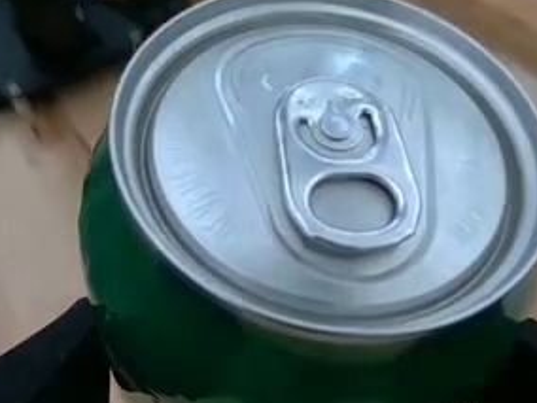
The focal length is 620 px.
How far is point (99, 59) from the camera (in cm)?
49.9
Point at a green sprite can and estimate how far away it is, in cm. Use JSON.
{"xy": [314, 224], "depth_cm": 7.1}
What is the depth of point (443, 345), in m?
0.07
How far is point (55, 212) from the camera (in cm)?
41.9
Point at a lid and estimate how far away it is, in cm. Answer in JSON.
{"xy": [337, 167], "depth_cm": 7.5}
